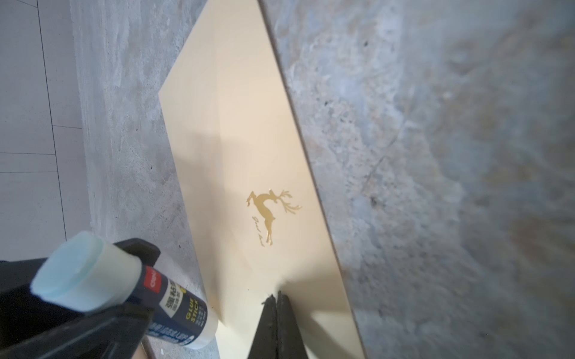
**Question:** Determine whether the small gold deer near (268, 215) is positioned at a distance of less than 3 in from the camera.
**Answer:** no

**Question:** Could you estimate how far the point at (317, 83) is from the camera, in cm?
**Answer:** 7.7 cm

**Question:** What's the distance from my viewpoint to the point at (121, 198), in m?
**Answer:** 0.276 m

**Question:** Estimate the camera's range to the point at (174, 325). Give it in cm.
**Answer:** 10.3 cm

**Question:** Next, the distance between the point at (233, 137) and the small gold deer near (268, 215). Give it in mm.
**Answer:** 45 mm

